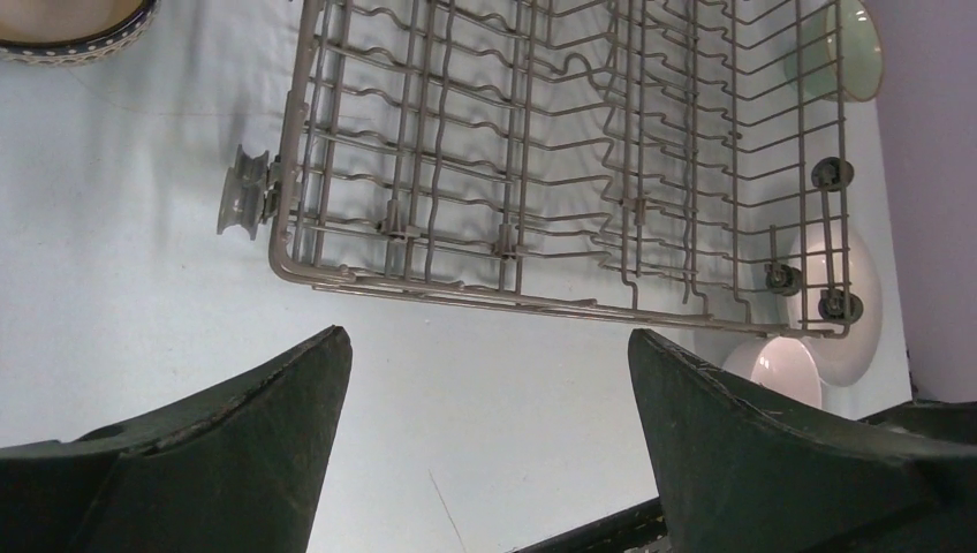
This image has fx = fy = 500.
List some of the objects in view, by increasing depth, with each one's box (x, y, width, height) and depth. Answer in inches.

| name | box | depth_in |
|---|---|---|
| metal dish rack | [218, 0, 639, 336] | 17.3 |
| white plate | [722, 336, 99, 73] | 19.0 |
| white plate | [781, 221, 102, 166] | 20.8 |
| pale green bowl | [783, 0, 101, 103] | 22.3 |

